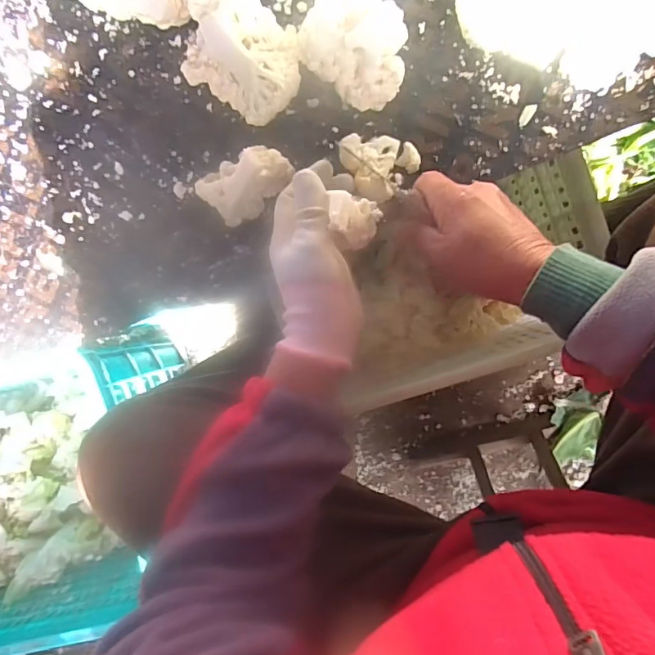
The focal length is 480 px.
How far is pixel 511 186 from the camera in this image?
0.418 metres

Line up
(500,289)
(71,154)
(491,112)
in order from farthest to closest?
(71,154) > (491,112) > (500,289)

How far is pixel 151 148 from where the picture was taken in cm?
44.9

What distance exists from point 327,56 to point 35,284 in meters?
0.348

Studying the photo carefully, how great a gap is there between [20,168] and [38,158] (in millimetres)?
22

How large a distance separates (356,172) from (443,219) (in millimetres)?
96

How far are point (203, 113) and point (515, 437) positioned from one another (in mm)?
658

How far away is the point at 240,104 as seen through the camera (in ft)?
1.365

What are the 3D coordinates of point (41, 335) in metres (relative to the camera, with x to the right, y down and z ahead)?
(-0.286, 0.009, 0.479)

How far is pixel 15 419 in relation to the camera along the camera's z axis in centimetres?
79.7

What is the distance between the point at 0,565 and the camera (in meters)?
0.757

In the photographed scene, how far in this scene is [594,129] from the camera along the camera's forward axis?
16.16 inches

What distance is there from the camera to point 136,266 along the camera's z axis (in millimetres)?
463

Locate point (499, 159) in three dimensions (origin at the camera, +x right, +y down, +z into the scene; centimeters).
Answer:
(15.0, -14.7, 41.7)

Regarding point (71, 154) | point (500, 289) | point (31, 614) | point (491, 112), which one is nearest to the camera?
point (500, 289)

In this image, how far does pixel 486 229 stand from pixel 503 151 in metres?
0.144

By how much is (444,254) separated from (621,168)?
0.536m

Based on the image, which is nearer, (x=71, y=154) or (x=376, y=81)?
(x=376, y=81)

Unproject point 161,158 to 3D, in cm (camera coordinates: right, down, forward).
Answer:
(-15.4, -15.7, 44.8)

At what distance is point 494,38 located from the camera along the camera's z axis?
0.739 metres

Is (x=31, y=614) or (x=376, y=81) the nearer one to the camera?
(x=376, y=81)

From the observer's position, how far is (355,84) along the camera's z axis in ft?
1.271

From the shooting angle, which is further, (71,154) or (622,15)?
(622,15)
